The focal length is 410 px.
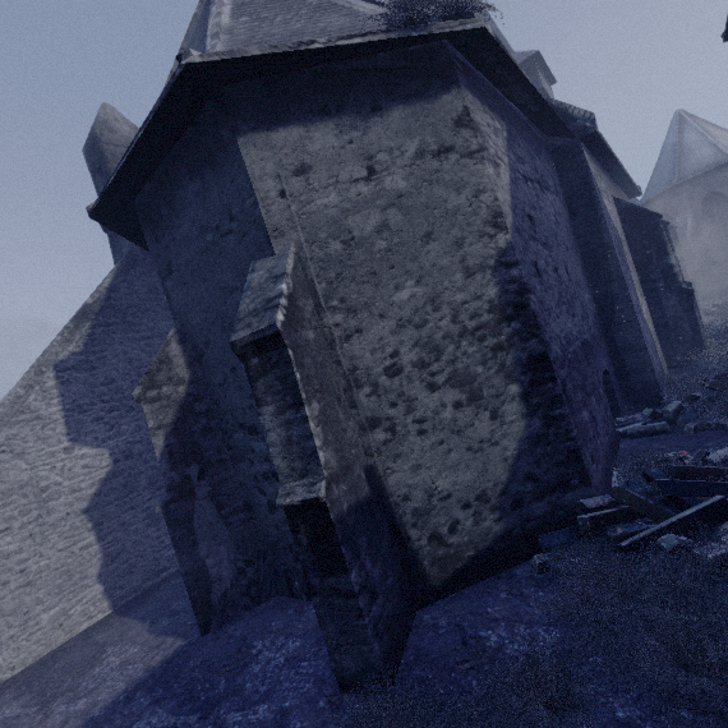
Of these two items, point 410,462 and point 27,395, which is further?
point 27,395

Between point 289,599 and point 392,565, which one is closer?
point 392,565

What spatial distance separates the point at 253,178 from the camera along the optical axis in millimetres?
5369

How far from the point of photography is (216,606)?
6.60m

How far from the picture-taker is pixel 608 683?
3584 millimetres

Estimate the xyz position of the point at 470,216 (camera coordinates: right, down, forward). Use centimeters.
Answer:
(150, -208, 589)

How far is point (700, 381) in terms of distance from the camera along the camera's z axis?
1054 cm

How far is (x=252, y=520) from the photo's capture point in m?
7.01

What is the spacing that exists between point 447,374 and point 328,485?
2.32 m

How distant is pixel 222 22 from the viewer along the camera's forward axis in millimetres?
6217

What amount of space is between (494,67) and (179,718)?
10189 mm

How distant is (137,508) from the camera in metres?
9.54

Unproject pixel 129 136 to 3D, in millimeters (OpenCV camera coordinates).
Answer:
(-6992, -6771, 12186)

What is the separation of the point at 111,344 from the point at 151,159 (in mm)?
5649

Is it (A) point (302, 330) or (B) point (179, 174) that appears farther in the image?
(B) point (179, 174)

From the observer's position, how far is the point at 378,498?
538cm

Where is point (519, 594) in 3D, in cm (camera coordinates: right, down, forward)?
(194, 290, 510)

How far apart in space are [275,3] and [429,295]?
539 cm

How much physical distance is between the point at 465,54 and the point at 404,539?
720 cm

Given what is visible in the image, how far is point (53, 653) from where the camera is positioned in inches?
298

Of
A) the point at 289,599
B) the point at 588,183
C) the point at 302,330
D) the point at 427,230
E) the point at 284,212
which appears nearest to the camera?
the point at 302,330

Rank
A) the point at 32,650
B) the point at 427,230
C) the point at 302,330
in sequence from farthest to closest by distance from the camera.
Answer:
the point at 32,650 → the point at 427,230 → the point at 302,330

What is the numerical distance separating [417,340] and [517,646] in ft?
12.1
